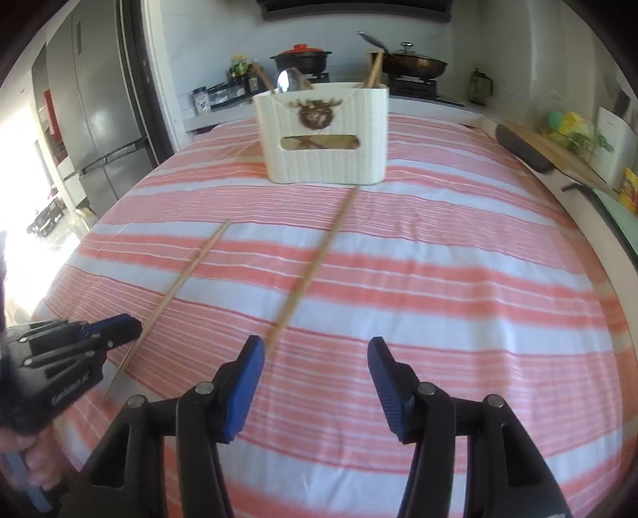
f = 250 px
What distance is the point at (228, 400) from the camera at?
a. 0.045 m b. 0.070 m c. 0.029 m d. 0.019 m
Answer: b.
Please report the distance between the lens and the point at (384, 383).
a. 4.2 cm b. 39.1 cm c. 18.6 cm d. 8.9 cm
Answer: d.
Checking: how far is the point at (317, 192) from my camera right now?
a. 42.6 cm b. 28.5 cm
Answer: b.
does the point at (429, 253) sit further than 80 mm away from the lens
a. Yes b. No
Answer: a.
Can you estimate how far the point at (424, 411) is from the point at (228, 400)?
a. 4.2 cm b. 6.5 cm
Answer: b.
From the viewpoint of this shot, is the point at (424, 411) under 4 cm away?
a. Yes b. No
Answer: b.
